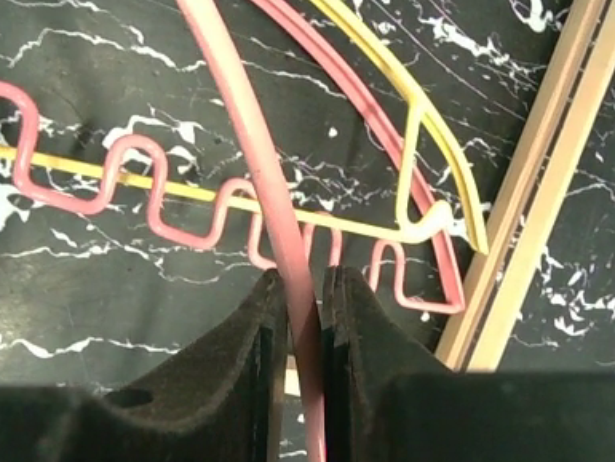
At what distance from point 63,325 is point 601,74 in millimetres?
298

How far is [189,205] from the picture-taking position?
293 mm

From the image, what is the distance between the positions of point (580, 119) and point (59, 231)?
10.50 inches

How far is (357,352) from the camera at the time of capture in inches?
3.54

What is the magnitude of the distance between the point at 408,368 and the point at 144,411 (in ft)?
0.11

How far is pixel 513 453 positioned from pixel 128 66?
0.27 m

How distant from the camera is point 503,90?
358 mm

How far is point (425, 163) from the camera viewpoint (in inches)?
13.58

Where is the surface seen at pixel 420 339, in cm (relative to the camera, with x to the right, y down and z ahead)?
(6.7, 6.4, 37.1)

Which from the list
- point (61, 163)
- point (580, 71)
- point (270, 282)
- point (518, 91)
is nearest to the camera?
point (270, 282)

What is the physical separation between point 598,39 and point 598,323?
209mm

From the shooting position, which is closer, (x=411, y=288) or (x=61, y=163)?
(x=61, y=163)

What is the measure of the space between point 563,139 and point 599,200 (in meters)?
0.10

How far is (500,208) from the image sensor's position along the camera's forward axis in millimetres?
358

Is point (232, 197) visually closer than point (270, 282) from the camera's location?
No

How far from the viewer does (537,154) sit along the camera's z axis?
1.133ft

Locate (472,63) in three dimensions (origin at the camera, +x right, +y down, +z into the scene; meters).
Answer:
(0.092, -0.094, 0.344)

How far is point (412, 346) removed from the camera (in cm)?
9.3

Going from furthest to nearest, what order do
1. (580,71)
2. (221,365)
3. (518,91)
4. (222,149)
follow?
(518,91) > (580,71) > (222,149) > (221,365)

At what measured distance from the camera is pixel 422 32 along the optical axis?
12.85 inches

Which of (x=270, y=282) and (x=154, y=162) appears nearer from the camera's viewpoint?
(x=270, y=282)

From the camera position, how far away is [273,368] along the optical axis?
11.2cm

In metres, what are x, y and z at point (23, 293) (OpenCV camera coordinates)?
(-0.119, 0.026, 0.271)
